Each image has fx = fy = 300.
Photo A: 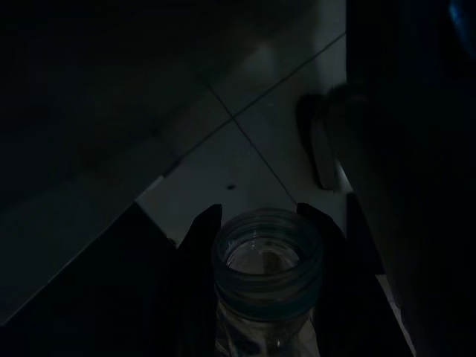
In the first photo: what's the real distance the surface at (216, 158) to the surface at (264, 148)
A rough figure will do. 104 mm
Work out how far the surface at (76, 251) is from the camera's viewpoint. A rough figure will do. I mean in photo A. 307 mm
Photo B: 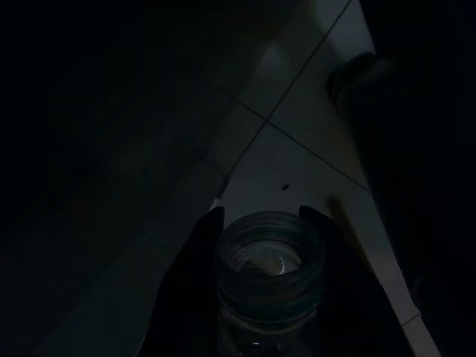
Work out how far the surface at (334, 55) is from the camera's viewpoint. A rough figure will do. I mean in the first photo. 539 mm
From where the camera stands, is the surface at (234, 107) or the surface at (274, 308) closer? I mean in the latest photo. the surface at (274, 308)
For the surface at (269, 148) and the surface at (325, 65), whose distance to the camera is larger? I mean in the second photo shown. the surface at (269, 148)
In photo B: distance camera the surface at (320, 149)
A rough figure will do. 674 mm
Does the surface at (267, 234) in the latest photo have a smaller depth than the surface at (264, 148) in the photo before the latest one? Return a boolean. true
